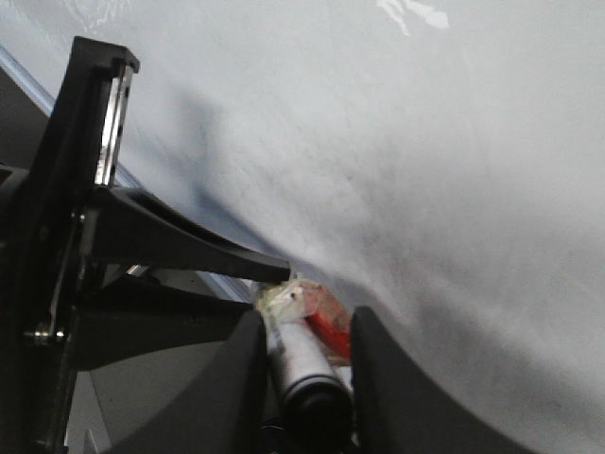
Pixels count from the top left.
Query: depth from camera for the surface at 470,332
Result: 17.2 cm
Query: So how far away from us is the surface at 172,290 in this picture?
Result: 17.2 cm
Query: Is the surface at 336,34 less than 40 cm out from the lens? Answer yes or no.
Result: Yes
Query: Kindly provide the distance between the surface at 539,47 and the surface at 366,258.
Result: 10.0 cm
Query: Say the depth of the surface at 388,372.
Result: 8.2 cm
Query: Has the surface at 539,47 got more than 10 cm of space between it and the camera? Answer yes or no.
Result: Yes
